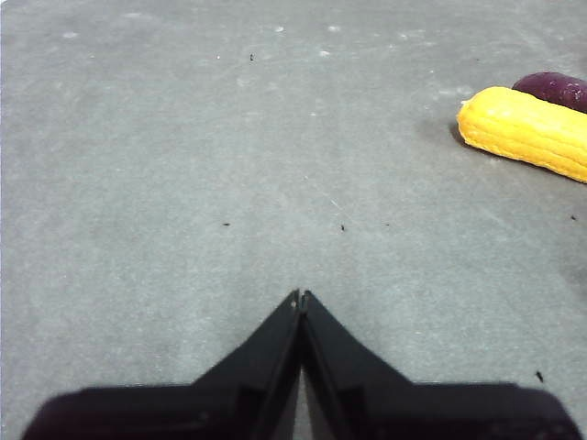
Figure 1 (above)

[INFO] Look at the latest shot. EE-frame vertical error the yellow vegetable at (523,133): 27mm up.
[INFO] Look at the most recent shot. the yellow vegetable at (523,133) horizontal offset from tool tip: 152mm right.
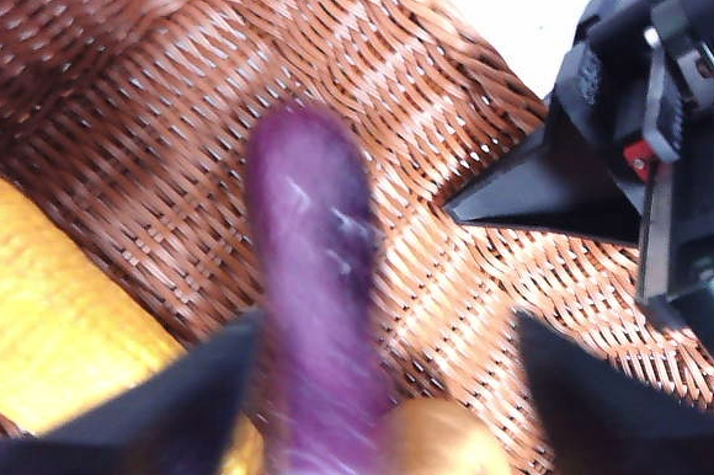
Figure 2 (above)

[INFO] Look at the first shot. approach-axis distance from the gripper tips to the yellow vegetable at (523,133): 174mm.
